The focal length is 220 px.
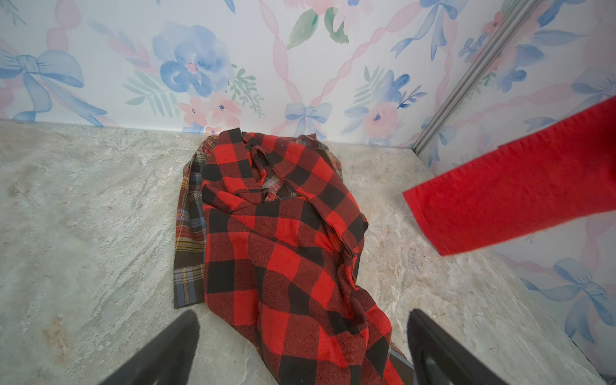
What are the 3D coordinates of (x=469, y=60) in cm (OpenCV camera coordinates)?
(51.4, -39.4, 66.6)

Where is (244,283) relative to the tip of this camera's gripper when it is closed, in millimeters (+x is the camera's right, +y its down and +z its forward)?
(-82, 64, 211)

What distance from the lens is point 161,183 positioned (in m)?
0.43

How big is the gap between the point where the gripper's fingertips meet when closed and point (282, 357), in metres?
0.18

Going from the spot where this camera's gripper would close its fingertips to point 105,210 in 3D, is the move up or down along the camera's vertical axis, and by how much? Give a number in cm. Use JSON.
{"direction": "up", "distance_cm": 2.9}

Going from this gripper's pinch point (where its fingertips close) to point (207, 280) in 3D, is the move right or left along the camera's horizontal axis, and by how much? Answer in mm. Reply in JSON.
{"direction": "left", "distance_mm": 137}

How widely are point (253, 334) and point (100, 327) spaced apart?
194mm

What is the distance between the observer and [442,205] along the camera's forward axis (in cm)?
51.1

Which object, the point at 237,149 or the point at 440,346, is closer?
the point at 440,346

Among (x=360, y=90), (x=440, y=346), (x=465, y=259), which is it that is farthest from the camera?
(x=360, y=90)

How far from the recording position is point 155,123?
527mm

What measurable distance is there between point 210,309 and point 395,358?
0.951 feet

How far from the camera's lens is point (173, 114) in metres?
0.53

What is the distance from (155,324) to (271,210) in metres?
0.21

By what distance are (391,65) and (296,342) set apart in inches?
26.30

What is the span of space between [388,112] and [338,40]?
297mm

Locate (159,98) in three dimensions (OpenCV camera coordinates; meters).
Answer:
(-0.328, -0.210, 0.491)

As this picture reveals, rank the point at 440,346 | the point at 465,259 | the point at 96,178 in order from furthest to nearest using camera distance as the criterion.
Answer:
the point at 465,259
the point at 96,178
the point at 440,346

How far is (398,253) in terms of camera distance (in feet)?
1.61

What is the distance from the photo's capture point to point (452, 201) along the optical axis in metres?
0.49

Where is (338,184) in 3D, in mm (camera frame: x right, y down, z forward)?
(64, -20, 392)

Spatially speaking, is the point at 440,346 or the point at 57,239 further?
the point at 57,239

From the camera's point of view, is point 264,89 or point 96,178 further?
point 264,89

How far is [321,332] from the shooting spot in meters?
0.25

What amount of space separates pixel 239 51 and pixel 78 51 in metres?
0.29

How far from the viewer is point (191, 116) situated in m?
0.54

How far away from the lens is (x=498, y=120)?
644mm
